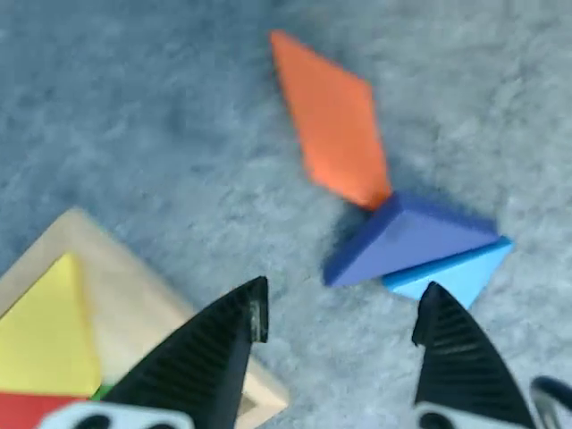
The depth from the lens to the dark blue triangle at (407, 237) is 0.14 m.
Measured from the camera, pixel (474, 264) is 0.15 m away.
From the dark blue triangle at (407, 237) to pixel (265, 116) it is 0.06 m.
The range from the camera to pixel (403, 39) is 0.13 m.
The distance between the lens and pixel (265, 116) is 0.14 m.
